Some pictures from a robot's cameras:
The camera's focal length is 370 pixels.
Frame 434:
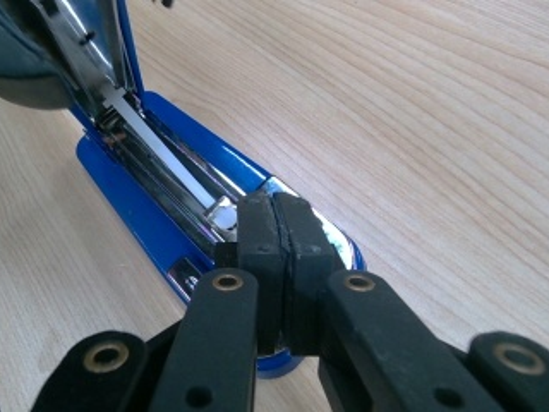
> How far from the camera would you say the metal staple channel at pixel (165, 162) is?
~12.9 centimetres
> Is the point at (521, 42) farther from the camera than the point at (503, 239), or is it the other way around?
The point at (521, 42)
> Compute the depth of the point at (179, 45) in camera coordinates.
~20.3 centimetres
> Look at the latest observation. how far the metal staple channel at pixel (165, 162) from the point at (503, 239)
~12.1 centimetres
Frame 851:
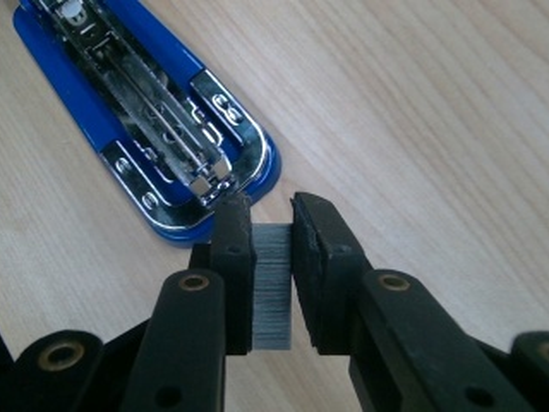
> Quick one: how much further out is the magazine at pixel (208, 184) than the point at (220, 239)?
~4.1 centimetres
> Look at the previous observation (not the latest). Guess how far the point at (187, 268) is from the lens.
~12.3 centimetres
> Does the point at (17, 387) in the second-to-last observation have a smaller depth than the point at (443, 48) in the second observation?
Yes
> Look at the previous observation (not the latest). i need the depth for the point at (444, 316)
~12.6 centimetres
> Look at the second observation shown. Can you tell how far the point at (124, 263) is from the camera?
~14.3 centimetres
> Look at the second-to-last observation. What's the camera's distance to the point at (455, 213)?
~14.2 centimetres
